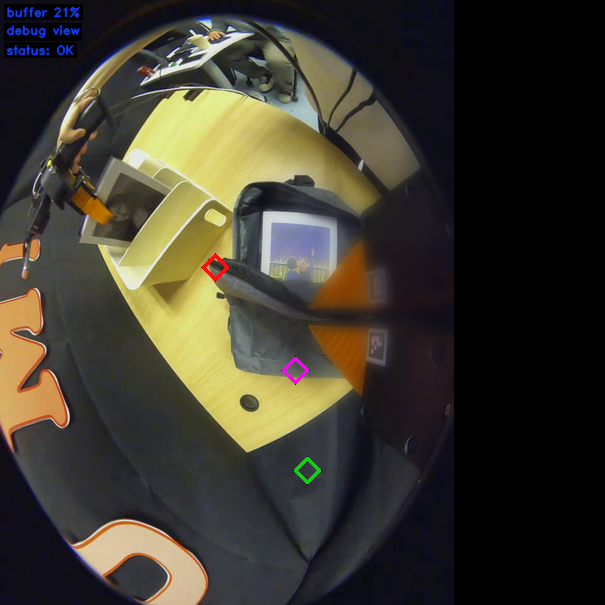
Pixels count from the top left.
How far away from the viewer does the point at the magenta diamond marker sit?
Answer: Around 16.2 in.
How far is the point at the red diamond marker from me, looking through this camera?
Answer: Around 6.2 in.
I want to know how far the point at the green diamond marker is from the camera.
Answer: Around 19.4 in.
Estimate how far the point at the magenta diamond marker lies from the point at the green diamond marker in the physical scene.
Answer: Around 19.5 in.
